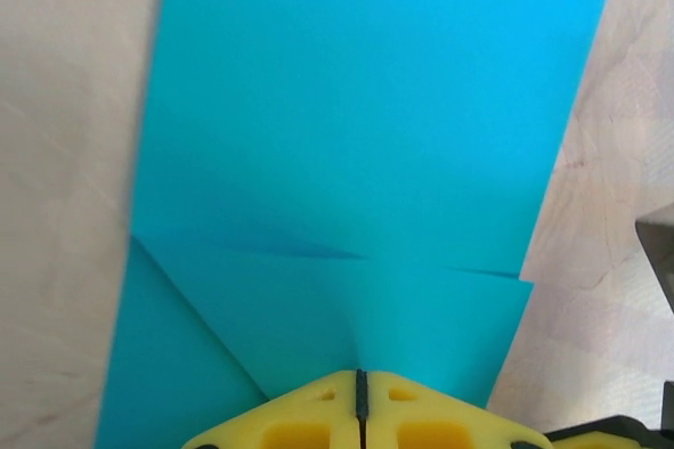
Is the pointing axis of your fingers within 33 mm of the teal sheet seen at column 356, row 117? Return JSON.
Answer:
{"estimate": false}
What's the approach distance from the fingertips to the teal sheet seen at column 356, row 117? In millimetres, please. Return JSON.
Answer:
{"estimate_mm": 16}
